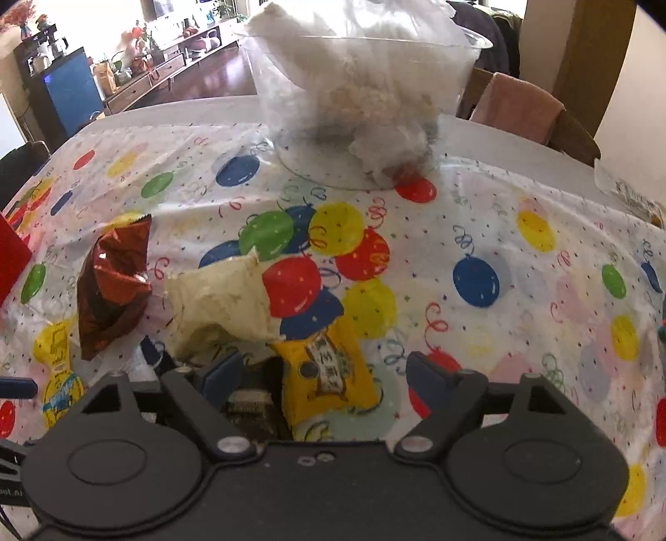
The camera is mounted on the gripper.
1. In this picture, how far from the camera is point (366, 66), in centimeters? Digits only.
18
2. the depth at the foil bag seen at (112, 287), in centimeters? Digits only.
17
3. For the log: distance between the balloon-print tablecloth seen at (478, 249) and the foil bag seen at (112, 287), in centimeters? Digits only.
28
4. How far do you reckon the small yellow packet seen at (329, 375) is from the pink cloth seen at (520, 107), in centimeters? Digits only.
59
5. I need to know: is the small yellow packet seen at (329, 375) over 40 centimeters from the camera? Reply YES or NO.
NO
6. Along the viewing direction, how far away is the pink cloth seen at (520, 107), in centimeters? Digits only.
43
